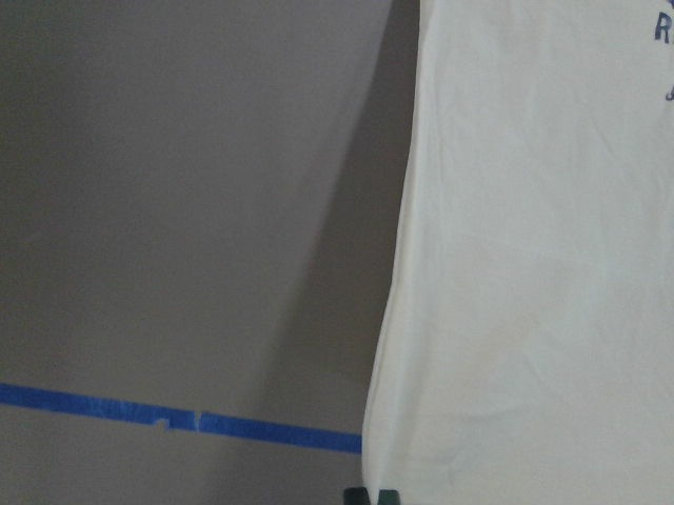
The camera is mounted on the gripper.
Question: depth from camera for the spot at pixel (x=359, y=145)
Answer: 247 mm

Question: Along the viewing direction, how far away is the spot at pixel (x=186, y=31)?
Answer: 235 mm

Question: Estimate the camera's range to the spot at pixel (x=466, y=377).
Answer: 248 mm

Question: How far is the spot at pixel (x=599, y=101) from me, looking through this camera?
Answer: 258 mm

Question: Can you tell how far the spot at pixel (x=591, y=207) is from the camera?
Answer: 260 mm

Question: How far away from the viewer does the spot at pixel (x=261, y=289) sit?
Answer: 244 mm

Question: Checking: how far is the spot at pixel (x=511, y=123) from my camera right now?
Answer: 252 mm

